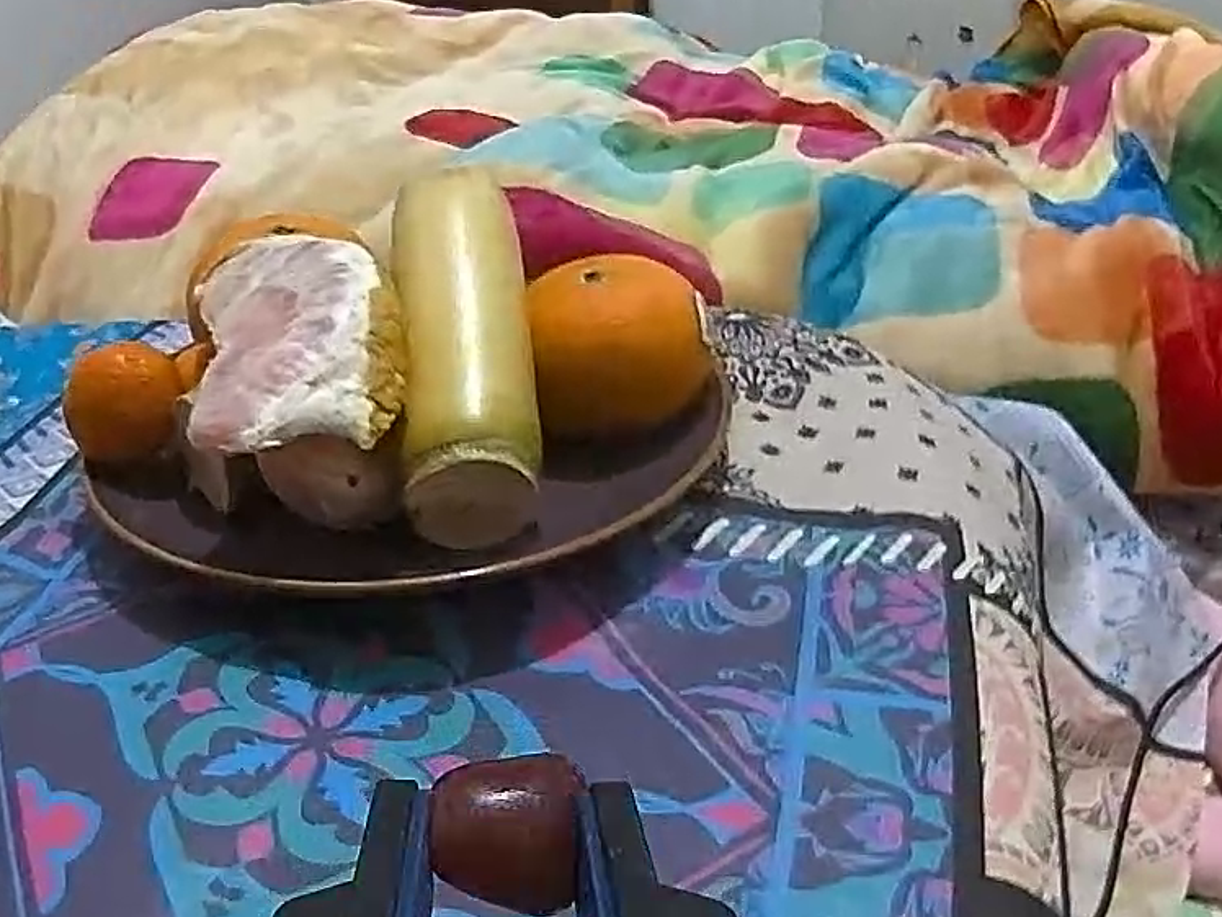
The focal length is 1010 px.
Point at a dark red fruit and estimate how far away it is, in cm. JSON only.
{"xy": [497, 819], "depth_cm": 11.8}
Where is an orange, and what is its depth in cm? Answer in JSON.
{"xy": [615, 326], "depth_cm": 27.2}
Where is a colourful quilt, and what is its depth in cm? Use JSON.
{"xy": [1150, 229], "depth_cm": 49.5}
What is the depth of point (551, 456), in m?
0.292
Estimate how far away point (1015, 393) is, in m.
0.475
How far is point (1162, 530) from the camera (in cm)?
48.5
